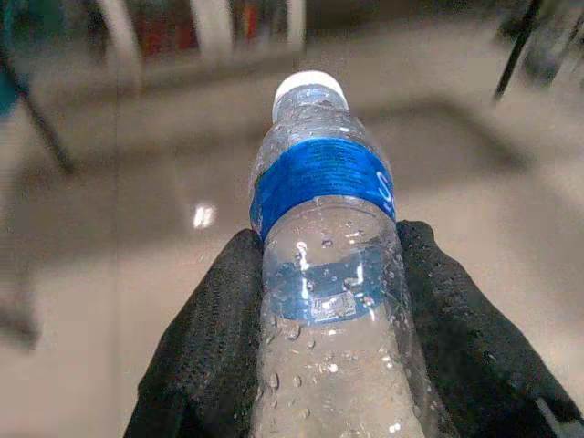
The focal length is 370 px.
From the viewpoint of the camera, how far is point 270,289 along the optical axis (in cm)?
7.9

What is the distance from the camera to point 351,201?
0.274 ft

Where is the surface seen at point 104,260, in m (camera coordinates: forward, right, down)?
(0.966, -0.488, 0.114)

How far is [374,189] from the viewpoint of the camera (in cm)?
9.0

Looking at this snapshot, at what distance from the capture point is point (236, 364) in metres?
0.062

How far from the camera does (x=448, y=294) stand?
6.6 centimetres

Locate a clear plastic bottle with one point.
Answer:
[324, 210]

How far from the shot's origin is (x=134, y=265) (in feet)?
3.125

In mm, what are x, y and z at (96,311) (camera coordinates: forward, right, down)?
(891, -470, 227)

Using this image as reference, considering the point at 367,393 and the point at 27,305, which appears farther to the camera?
the point at 27,305

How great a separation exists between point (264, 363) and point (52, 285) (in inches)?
41.63

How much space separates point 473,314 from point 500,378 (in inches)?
0.41

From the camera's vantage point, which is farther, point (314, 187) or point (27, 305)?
point (27, 305)

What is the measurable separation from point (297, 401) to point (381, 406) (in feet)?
0.047

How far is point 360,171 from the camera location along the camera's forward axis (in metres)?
0.091

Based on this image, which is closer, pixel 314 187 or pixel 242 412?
pixel 242 412

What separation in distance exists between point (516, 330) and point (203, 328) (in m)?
0.052

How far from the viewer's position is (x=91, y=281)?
0.933m
